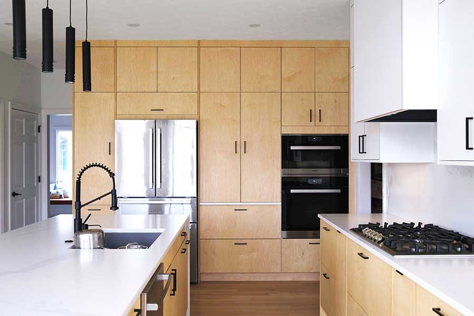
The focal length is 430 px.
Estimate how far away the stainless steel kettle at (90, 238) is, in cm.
225.0
